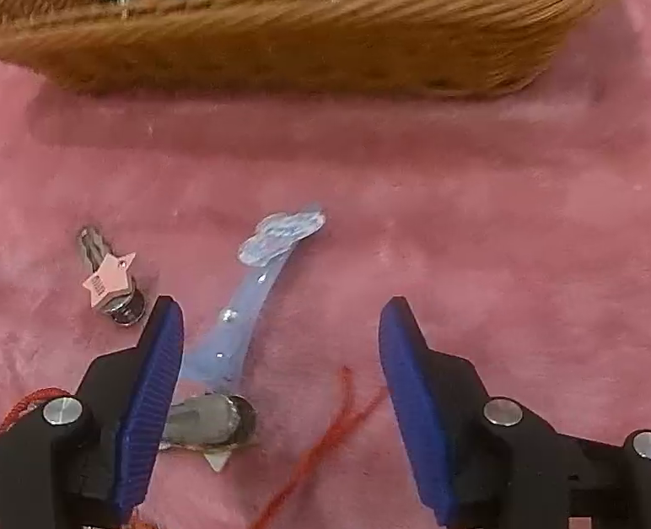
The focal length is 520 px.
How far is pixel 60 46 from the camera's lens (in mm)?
169

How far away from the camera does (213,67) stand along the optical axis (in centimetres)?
19.3

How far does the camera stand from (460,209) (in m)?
0.163

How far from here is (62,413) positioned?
76mm

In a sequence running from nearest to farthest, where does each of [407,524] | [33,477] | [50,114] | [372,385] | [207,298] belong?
1. [33,477]
2. [407,524]
3. [372,385]
4. [207,298]
5. [50,114]

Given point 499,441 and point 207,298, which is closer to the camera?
point 499,441

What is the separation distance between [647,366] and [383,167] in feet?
0.360

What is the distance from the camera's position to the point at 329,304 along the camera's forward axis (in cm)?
15.7

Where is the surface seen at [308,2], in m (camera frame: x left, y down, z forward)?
(0.004, -0.077, 0.140)

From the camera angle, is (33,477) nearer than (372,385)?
Yes

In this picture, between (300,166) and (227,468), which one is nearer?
(227,468)

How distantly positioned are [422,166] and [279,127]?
59 millimetres

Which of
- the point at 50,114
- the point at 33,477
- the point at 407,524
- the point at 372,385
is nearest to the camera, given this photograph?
the point at 33,477

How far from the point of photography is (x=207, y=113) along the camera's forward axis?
0.208 metres

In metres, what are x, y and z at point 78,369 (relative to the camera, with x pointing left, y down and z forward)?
(0.082, 0.038, 0.160)

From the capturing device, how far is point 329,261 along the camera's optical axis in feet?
0.538

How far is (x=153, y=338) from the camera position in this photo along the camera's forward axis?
102 mm

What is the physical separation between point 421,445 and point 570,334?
72 millimetres

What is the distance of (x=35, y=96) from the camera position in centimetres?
24.4

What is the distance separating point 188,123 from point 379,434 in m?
0.147

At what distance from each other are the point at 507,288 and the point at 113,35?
15.6cm

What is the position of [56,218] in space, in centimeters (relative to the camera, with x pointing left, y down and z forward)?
(11.2, -1.7, 19.7)
